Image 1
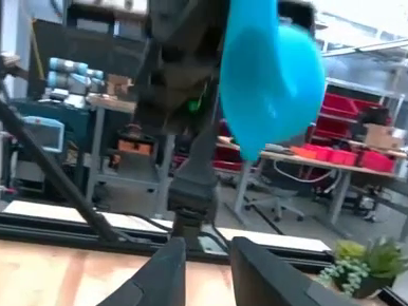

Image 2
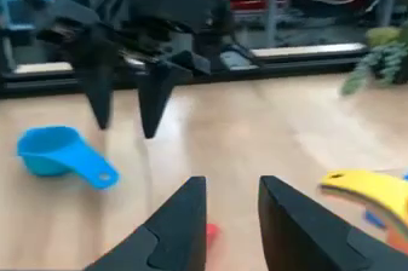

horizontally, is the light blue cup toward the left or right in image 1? right
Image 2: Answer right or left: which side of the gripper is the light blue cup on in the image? left
